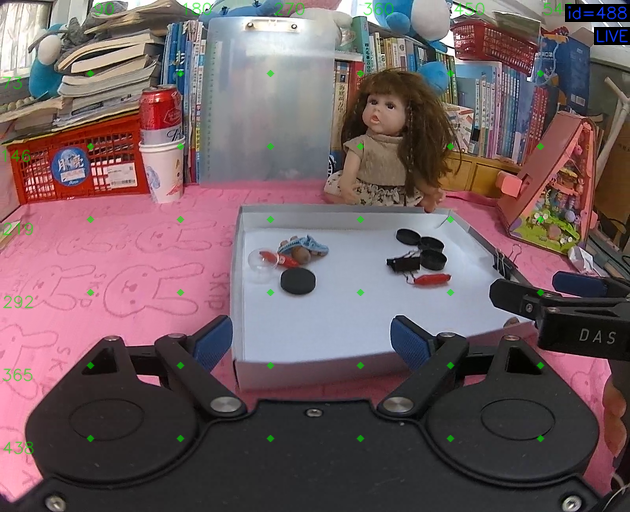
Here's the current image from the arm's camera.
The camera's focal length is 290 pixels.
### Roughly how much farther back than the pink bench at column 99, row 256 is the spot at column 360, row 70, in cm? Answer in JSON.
{"result_cm": 15.3}

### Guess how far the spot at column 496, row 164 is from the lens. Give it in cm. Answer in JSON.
{"result_cm": 54.4}

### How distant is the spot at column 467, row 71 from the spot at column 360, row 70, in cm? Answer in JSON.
{"result_cm": 29.8}

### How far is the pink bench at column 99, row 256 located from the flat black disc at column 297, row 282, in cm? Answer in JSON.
{"result_cm": 24.5}

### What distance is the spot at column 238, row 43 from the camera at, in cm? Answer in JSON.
{"result_cm": 39.7}

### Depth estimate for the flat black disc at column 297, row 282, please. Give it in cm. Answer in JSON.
{"result_cm": 27.3}

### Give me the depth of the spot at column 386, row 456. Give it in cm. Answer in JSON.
{"result_cm": 4.4}

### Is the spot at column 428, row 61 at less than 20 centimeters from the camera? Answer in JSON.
{"result": false}

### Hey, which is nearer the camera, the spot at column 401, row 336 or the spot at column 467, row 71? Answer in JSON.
{"result": "spot at column 401, row 336"}

